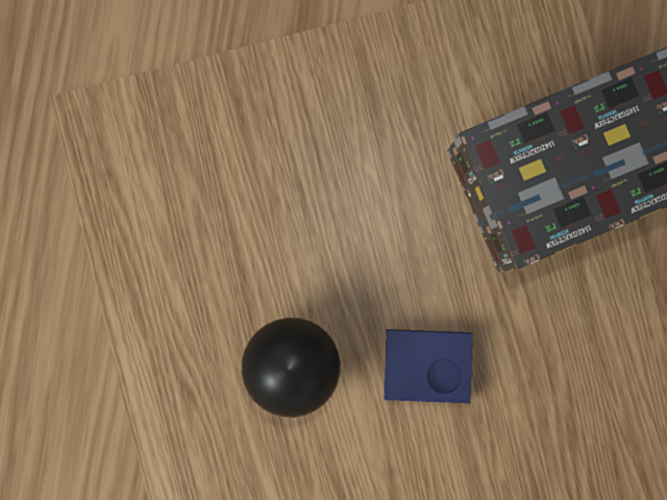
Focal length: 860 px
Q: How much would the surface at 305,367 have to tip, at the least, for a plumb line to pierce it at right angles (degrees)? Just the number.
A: 22
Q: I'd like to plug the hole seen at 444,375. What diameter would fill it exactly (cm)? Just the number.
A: 3
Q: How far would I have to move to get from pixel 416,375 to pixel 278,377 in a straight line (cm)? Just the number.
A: 12
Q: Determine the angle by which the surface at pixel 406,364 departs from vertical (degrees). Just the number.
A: 90
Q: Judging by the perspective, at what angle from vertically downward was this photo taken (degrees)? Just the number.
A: 3
